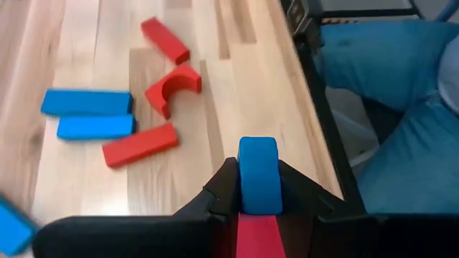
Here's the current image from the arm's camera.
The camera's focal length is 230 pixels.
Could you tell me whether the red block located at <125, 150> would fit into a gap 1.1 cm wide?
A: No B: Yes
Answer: A
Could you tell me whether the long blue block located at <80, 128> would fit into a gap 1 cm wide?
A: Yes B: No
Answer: B
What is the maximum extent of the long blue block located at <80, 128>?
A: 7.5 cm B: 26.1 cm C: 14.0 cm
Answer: A
